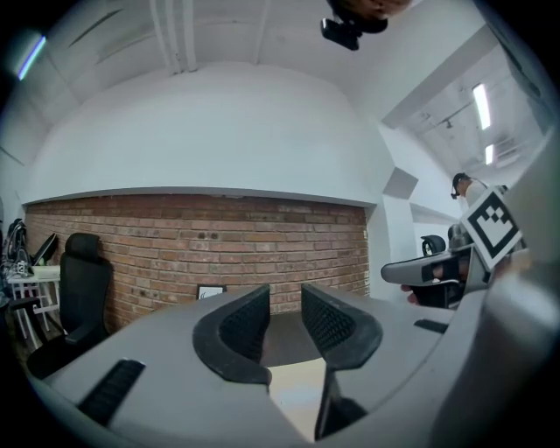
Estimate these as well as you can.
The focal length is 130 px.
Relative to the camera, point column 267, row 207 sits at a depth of 0.759 metres.
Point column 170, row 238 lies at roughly 0.590 metres from the camera.
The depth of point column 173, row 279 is 0.553 metres.
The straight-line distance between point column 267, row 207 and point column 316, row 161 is 0.410 metres.
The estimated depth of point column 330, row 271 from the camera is 0.780 metres.
